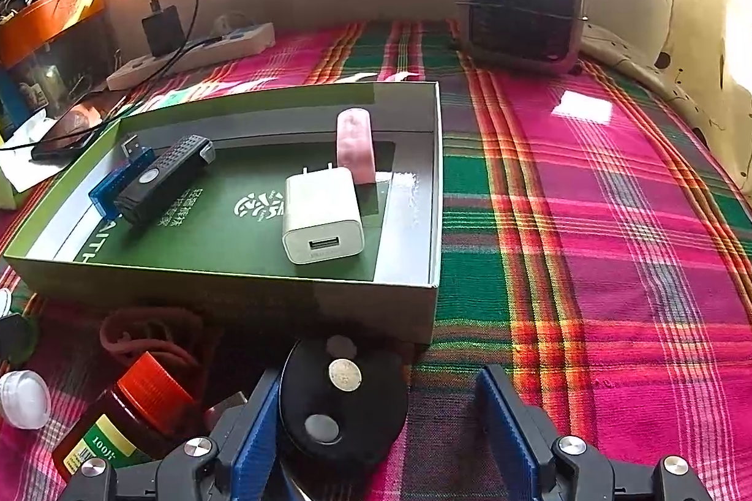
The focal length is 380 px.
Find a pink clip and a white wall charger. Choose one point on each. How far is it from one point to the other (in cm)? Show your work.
Pink clip: at (353, 132), depth ≈ 18.3 cm
White wall charger: at (323, 223), depth ≈ 14.7 cm
Difference across the image ≈ 5.3 cm
Depth difference = 18.3 - 14.7 = 3.6 cm
Straight-line distance = √(difference across the image² + depth difference²) = √(5.3² + 3.6²) = 6.4 cm
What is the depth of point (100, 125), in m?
0.29
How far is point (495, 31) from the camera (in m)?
0.28
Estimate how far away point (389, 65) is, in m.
0.32
